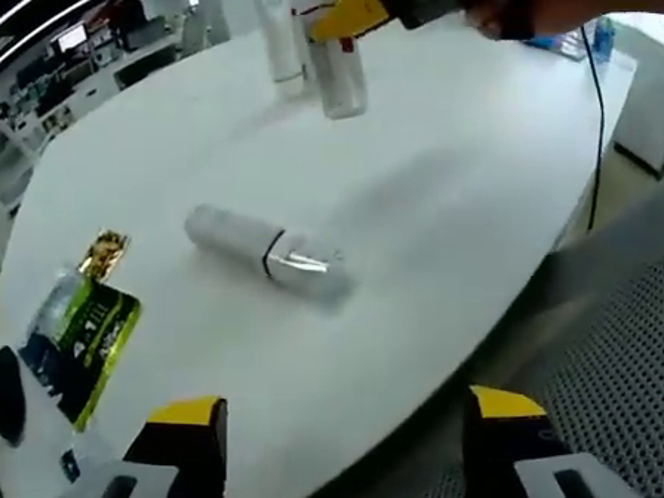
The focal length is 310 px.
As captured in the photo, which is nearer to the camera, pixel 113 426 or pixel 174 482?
pixel 174 482

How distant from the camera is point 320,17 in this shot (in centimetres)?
15.8

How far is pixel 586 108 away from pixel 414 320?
0.476 m

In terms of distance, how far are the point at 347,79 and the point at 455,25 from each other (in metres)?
0.892

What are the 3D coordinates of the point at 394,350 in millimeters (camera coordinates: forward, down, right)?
(165, 56, 34)

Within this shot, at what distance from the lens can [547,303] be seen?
0.165m

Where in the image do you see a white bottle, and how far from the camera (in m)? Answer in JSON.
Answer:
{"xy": [267, 252], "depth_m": 0.186}

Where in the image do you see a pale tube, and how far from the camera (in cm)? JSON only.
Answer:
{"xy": [279, 37], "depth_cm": 32.8}

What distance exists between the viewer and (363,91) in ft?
0.637

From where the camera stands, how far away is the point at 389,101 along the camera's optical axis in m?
0.363

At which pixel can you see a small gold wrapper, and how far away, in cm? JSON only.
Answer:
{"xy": [101, 252], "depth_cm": 25.2}

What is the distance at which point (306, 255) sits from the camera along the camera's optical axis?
18.1 centimetres

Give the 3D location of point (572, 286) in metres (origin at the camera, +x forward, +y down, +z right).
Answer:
(0.158, 0.024, 0.155)

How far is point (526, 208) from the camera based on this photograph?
0.219 meters

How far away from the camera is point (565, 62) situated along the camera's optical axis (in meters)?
0.518

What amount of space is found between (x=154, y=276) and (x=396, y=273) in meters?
0.185

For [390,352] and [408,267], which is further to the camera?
[408,267]

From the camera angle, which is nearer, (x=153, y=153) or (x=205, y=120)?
(x=153, y=153)

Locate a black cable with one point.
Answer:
(602, 120)

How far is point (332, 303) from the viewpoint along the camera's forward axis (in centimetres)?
19.0

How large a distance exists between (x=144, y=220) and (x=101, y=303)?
0.320ft
